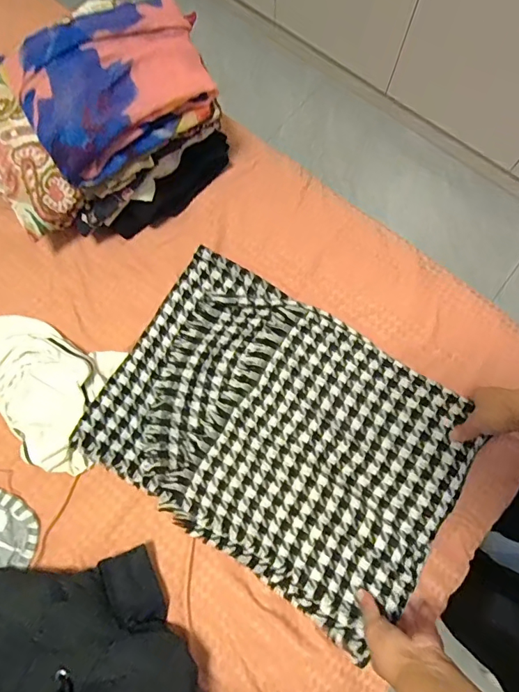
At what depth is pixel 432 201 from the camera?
55.52 inches

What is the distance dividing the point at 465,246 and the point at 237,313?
3.344 feet

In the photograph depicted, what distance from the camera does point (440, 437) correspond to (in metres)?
0.601

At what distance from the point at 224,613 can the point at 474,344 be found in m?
0.507

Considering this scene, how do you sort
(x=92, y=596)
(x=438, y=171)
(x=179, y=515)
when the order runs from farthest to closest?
(x=438, y=171)
(x=179, y=515)
(x=92, y=596)

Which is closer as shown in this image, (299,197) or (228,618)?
(228,618)

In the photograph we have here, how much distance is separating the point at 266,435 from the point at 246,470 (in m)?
0.053

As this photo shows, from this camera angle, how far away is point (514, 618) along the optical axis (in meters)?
0.508

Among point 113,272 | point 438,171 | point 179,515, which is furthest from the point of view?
point 438,171

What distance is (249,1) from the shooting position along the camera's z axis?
1453 mm

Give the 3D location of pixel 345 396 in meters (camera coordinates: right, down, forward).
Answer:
(0.122, 0.071, 0.633)

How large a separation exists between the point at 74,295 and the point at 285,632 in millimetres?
567

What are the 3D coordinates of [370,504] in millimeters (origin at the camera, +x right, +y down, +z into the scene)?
(144, 205, 587)

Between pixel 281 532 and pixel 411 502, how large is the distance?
0.172m

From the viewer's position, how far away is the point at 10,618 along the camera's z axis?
1.745 ft

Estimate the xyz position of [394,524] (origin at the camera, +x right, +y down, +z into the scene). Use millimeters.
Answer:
(172, 226, 574)

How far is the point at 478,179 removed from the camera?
1.367 m

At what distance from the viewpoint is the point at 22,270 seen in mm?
731

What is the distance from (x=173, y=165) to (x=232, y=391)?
356 mm

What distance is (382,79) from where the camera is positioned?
1.363 metres

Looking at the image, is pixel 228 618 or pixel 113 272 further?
pixel 113 272

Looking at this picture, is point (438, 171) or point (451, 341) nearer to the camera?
point (451, 341)

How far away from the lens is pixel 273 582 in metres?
0.592
